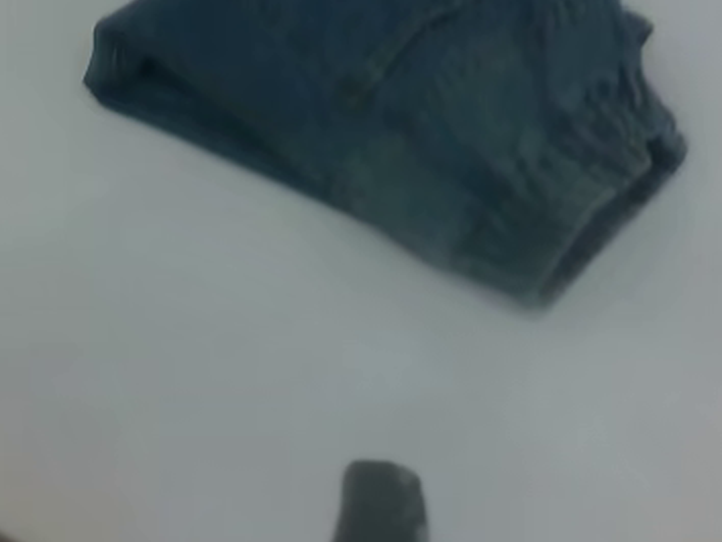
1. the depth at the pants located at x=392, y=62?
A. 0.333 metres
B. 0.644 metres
B
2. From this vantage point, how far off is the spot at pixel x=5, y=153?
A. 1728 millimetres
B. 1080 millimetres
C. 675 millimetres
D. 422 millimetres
C
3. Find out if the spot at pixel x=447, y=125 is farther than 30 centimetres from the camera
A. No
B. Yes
B
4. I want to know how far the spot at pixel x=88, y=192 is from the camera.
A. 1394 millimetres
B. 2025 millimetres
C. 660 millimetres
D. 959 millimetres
C
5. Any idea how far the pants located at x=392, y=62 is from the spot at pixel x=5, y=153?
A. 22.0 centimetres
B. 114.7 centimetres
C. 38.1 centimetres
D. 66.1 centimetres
A
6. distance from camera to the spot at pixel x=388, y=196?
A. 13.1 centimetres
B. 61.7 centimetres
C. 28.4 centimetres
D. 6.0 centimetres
B
